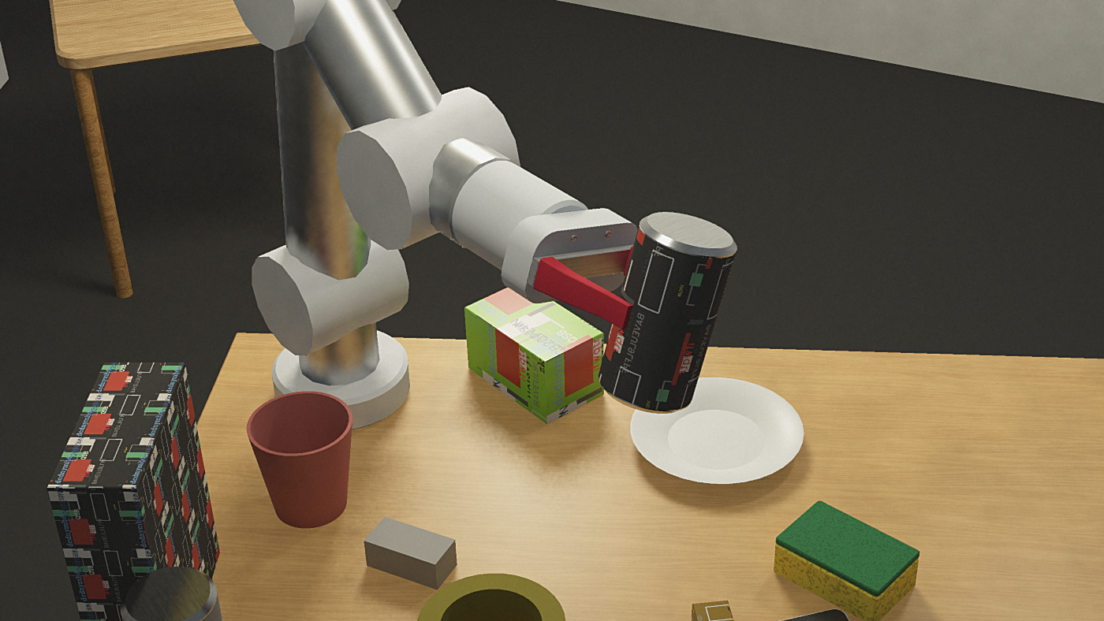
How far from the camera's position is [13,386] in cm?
259.3

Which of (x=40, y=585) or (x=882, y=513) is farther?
(x=40, y=585)

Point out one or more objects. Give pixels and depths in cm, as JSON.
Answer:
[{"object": "cup", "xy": [305, 475], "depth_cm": 131.4}]

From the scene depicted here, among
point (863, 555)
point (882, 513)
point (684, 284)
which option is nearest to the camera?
point (684, 284)

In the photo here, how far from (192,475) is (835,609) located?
1.665 feet

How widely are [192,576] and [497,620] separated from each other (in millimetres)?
241

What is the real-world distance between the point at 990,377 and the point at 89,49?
1.622 meters

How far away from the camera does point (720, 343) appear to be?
8.685ft

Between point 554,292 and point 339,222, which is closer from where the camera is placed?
point 554,292

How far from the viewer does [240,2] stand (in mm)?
1260

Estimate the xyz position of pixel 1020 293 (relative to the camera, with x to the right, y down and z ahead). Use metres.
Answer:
(0.796, -0.029, 2.748)

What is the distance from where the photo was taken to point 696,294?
1.043m

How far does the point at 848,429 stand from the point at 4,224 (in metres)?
2.051

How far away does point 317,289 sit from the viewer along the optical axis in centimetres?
139.0

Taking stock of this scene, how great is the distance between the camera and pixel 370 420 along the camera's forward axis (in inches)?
57.69

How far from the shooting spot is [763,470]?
138.5 cm

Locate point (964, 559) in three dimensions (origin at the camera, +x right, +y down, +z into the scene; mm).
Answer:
(333, 201, 1308)

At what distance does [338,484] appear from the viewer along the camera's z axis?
1.343 meters
